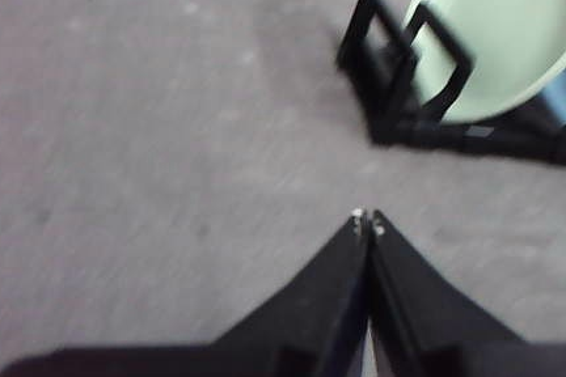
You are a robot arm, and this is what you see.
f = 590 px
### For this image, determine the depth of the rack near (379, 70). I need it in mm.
472 millimetres

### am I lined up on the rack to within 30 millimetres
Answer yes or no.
no

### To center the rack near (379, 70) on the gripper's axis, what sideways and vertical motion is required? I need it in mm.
right by 9 millimetres / down by 63 millimetres

